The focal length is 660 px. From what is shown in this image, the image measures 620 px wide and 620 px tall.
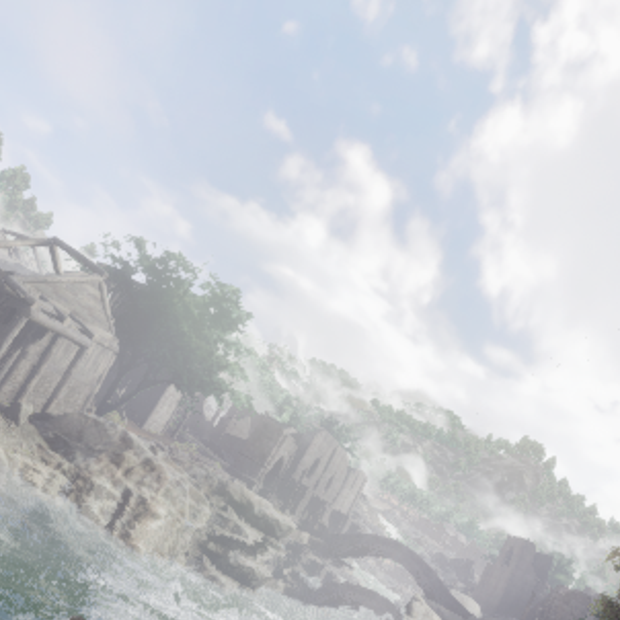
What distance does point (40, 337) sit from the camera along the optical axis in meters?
37.2

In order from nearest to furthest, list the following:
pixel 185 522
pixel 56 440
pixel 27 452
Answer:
pixel 27 452
pixel 56 440
pixel 185 522

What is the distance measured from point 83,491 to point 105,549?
4810 mm

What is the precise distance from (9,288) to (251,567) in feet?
69.5

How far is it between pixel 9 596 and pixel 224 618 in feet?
35.5

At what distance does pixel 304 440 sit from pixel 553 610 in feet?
103

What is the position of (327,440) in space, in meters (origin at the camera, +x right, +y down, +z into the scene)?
(2.50, 15.65, 77.60)

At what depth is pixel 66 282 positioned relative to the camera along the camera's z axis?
37.0 metres

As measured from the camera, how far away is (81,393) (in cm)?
4100

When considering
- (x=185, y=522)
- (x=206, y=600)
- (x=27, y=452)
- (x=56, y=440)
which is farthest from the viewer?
(x=185, y=522)

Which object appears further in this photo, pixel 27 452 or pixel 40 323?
pixel 40 323

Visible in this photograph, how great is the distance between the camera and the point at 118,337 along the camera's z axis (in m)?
46.5

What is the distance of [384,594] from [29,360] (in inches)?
1850

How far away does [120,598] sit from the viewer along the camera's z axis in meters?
23.2

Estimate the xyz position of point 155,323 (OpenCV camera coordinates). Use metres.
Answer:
(-10.31, 1.10, 47.50)

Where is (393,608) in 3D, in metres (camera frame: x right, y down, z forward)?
(7.46, 26.21, 55.73)

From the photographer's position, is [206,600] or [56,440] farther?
[56,440]

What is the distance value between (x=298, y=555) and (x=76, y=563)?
34.0m

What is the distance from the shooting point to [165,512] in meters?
33.6

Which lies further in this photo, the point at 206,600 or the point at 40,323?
the point at 40,323

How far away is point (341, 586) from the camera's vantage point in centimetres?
5153

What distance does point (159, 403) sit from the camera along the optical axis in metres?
55.6

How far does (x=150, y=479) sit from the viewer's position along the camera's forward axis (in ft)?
111
